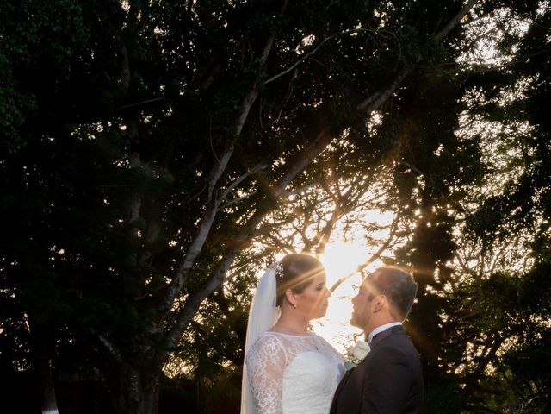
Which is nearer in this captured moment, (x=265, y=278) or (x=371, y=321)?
(x=371, y=321)

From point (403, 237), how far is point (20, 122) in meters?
14.6

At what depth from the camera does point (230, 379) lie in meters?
19.7

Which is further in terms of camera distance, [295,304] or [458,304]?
[458,304]

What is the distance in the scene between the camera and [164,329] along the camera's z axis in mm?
17172

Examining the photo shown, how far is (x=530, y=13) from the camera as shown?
1780 centimetres

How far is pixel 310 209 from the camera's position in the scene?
19.4m

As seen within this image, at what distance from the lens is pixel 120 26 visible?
12.1m

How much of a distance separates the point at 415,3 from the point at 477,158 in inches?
193

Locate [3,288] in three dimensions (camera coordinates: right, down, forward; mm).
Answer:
(-4556, 1365, 10375)

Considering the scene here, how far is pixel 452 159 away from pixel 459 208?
167cm

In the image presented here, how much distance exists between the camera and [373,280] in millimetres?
3832

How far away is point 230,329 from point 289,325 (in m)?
14.8

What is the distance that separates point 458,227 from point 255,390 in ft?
54.7

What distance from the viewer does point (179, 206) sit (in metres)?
13.5

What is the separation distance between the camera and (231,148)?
13.2 m

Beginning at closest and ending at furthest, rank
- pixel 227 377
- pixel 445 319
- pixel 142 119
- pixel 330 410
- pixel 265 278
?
pixel 330 410 < pixel 265 278 < pixel 142 119 < pixel 445 319 < pixel 227 377

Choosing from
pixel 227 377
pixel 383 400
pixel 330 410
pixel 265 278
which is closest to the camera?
pixel 383 400

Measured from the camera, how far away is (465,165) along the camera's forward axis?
55.7ft

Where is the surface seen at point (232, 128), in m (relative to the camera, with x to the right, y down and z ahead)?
(-0.89, -1.63, 12.91)

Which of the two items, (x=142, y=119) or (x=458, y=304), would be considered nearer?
(x=142, y=119)

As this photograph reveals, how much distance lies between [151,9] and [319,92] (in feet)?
15.7

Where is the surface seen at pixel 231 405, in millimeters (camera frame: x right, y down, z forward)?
(-1708, 7644, 23828)
